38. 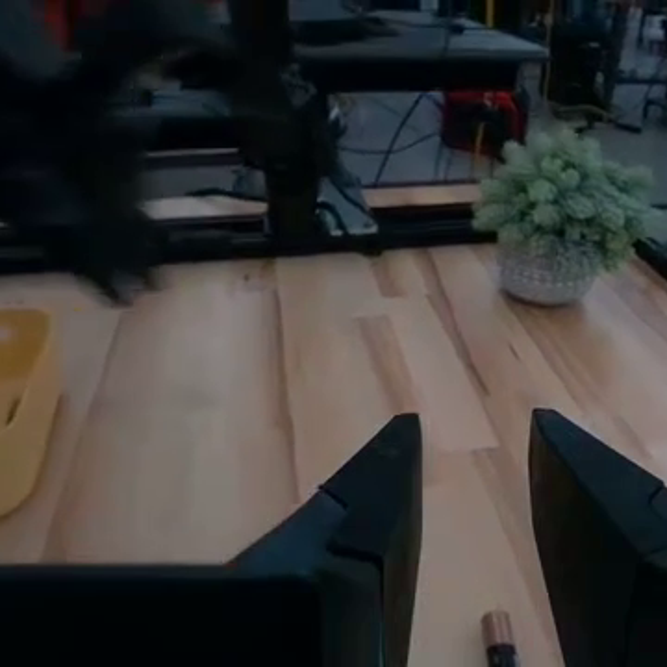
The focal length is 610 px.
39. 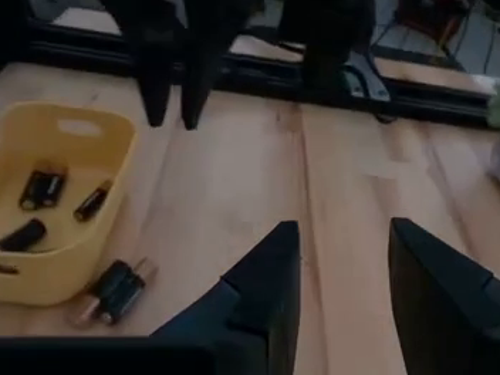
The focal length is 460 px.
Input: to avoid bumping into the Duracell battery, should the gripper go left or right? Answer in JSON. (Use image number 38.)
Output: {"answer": "left"}
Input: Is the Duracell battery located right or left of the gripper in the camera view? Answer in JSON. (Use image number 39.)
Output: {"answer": "left"}
